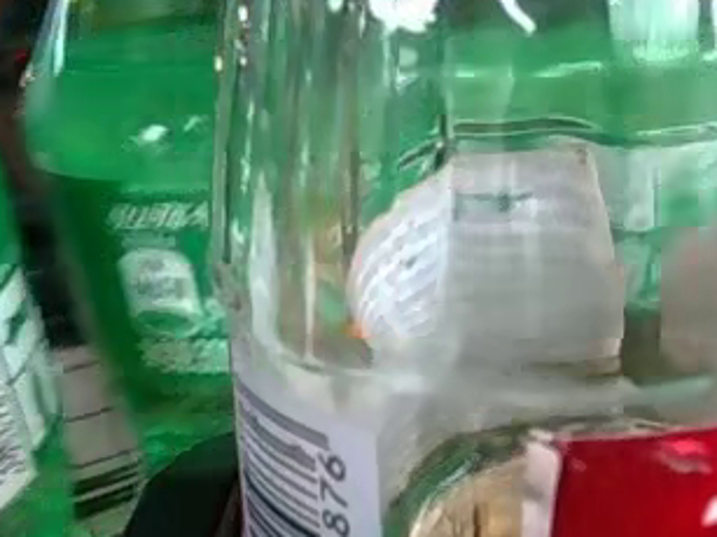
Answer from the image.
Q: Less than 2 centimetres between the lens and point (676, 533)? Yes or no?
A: No
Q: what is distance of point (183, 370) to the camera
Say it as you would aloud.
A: Fourteen centimetres
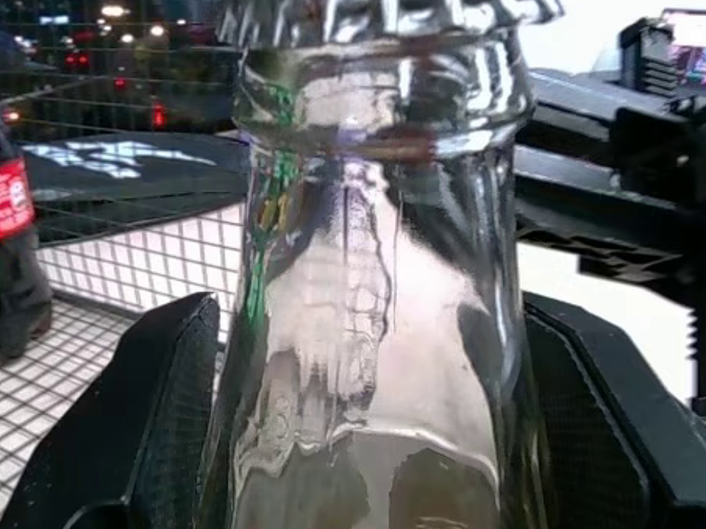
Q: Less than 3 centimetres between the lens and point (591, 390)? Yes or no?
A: No
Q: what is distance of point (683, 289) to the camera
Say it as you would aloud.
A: Fifteen centimetres
